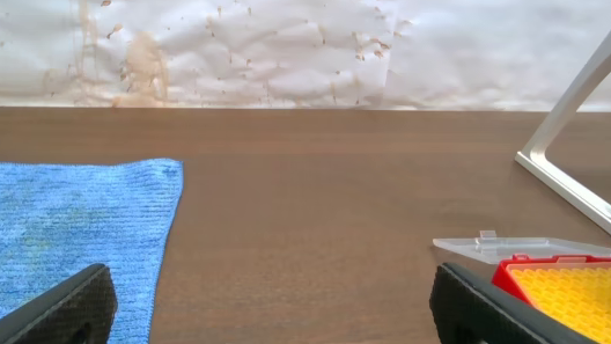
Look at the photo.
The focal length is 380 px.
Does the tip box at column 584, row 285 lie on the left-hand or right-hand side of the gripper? right
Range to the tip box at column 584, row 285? 24.3 cm
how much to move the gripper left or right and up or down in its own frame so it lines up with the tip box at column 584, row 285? 20.2 cm right, then 11.4 cm down
